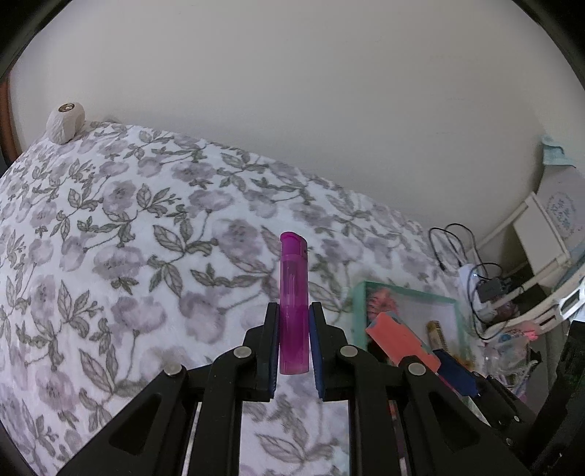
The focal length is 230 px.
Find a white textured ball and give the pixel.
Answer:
(66, 123)

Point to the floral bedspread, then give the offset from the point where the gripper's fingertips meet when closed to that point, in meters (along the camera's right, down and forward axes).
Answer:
[128,238], offset (-0.219, -0.052, 0.113)

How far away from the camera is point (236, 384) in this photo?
0.211 ft

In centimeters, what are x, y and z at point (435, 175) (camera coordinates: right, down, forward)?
(32.8, -17.4, 41.5)

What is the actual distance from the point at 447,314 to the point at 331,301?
262 mm

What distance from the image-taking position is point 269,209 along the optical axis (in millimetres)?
339

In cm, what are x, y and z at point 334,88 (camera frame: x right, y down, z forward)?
(7.7, -29.2, 32.1)

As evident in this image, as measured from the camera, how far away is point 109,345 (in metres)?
0.170

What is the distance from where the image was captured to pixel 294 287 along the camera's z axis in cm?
12.3

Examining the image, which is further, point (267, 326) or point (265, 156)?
point (265, 156)

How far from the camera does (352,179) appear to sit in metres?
0.461

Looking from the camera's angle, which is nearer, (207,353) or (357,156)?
(207,353)

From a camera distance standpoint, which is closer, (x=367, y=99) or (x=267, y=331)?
(x=267, y=331)

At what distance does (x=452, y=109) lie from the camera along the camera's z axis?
289 mm

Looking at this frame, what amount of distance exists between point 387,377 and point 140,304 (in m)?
0.252

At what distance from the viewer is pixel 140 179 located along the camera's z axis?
0.299 m

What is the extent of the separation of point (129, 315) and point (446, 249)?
637 millimetres

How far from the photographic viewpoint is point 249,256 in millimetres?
290

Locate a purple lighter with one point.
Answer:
[293,304]

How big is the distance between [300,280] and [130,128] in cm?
53.2
